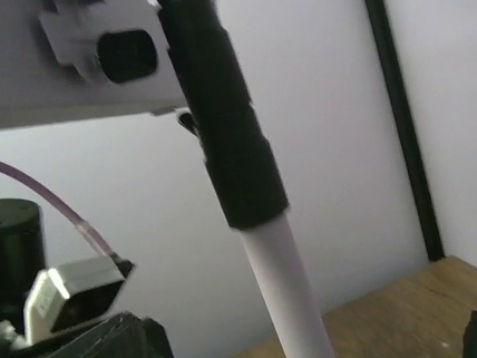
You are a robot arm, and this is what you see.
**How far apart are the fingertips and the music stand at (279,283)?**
I'd put it at 2.6 in.

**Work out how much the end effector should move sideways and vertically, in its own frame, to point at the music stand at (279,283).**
It's 0.4 in left and 1.2 in down in the gripper's frame.

